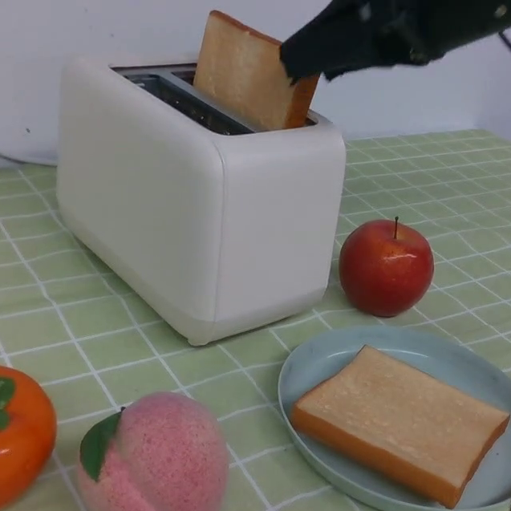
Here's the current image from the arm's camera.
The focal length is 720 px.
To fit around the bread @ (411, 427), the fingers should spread one hundred seven millimetres.
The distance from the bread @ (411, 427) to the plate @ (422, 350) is one hundred twenty-nine millimetres.
